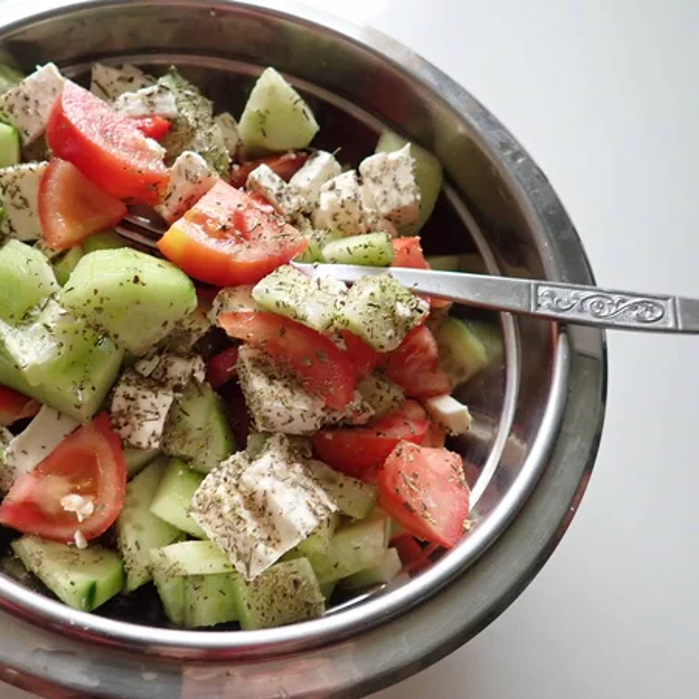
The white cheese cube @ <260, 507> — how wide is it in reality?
Roughly 3.1 cm.
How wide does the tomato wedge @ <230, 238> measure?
Roughly 3.0 cm.
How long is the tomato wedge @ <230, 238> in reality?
Roughly 4.5 cm.
